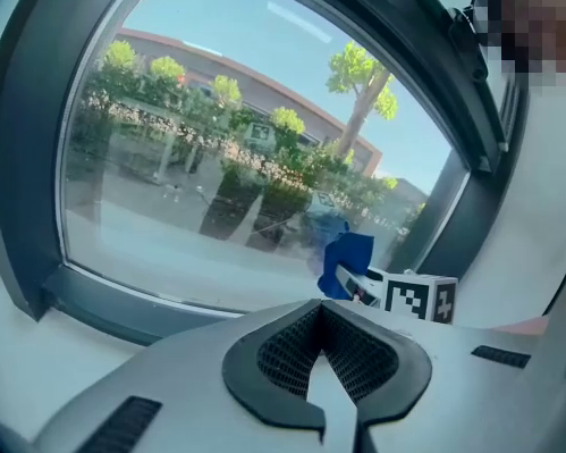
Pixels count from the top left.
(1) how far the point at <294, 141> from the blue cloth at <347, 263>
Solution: 234 millimetres
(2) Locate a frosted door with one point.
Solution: This photo doesn't show any frosted door.
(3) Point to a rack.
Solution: This image doesn't seem to have a rack in it.
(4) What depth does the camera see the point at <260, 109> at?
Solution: 240 millimetres
